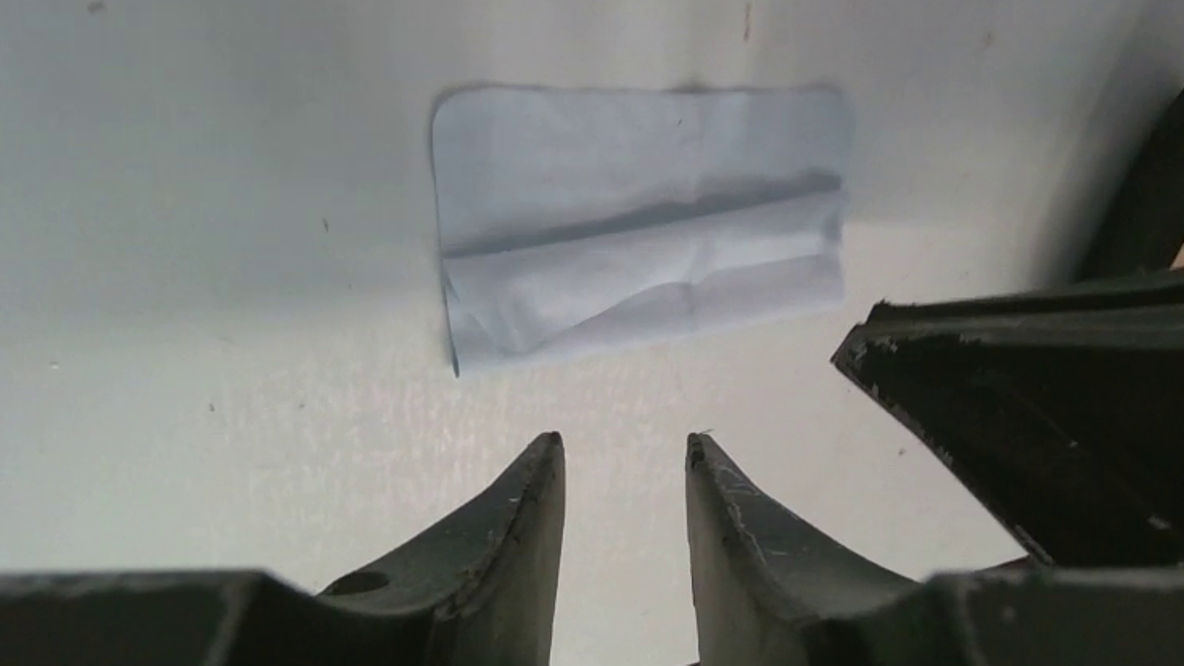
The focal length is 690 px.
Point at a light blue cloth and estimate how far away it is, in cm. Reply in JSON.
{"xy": [644, 208], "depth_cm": 20.1}
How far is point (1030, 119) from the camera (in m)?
0.265
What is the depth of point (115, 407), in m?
0.155
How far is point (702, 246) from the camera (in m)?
0.214
